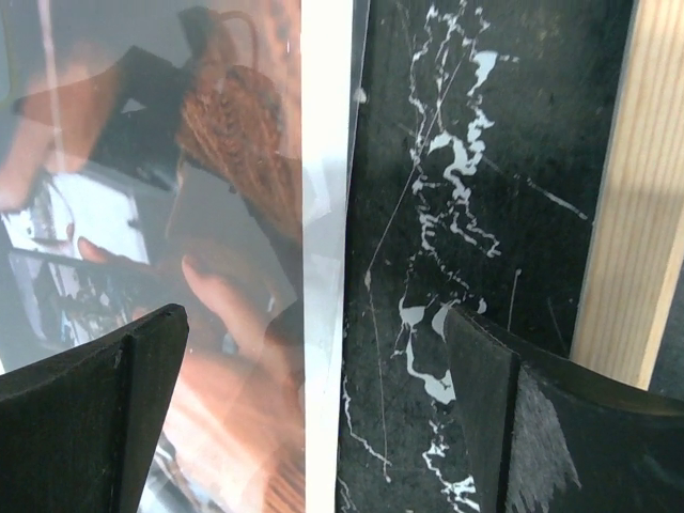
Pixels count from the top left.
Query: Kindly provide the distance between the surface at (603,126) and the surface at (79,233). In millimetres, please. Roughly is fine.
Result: 228 millimeters.
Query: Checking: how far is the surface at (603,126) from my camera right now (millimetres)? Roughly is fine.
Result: 114 millimeters.
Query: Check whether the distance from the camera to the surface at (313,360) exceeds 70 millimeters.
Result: Yes.
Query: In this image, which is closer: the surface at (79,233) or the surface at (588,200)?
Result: The surface at (588,200).
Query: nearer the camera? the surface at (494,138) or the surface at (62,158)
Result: The surface at (494,138).
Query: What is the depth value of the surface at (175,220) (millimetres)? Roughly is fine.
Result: 192 millimeters.
